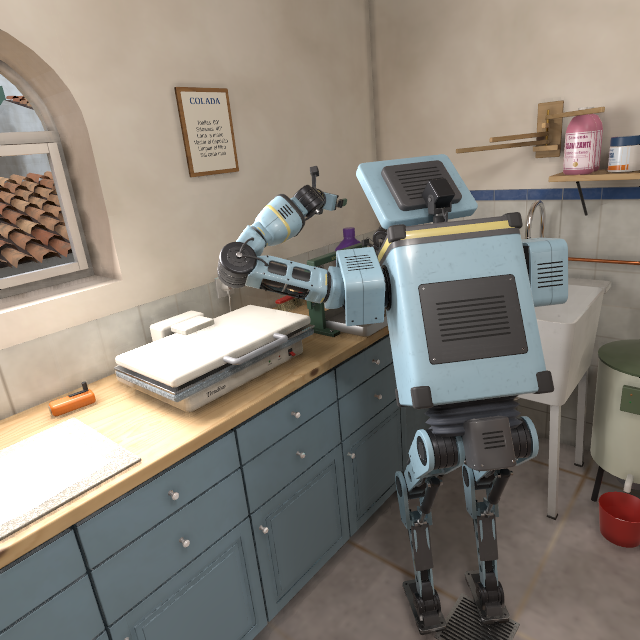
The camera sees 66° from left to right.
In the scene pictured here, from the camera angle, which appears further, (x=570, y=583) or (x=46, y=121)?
(x=570, y=583)

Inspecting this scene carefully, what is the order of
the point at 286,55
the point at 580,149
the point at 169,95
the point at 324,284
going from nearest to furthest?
1. the point at 324,284
2. the point at 169,95
3. the point at 580,149
4. the point at 286,55

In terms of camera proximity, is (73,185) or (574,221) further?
(574,221)

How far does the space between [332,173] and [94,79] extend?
1.168m

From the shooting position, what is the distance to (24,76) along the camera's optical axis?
1494 mm

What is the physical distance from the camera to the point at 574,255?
84.57 inches

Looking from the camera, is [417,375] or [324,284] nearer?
[417,375]

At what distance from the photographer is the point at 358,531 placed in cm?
202.0

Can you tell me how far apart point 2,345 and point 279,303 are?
3.347 feet

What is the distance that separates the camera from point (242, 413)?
1.336 meters

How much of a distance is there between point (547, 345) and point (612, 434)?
47.7 centimetres

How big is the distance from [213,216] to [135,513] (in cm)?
112.9

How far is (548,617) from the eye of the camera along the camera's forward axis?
159.0 cm

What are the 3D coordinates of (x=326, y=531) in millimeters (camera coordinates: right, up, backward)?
(23, -762, -1757)

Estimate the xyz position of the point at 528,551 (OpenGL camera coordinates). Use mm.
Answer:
(789, -876, -1845)

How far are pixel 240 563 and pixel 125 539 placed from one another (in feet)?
1.423

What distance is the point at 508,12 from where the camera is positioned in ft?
6.640

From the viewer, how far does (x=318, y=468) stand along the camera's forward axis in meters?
1.665

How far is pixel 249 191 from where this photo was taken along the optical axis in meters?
1.998

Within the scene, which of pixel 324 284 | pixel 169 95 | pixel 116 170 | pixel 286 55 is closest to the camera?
pixel 324 284

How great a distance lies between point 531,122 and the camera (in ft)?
6.876

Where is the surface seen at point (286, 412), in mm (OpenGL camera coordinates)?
(-103, -284, -1494)

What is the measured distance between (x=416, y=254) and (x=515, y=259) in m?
0.249
